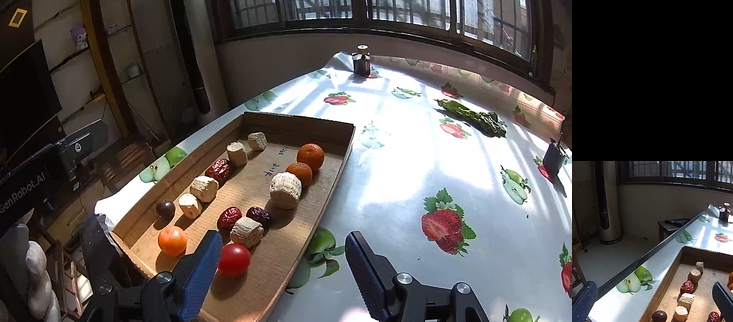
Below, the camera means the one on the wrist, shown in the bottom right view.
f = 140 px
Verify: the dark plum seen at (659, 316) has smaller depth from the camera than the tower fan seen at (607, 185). yes
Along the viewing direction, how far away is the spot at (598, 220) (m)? 1.890 m or so.
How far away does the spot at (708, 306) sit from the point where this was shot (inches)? It's 9.3 in away.
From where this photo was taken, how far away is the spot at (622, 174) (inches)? Roughly 73.1 in.
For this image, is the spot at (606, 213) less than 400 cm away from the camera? yes
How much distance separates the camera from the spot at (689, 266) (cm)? Maybe 35.8 cm.
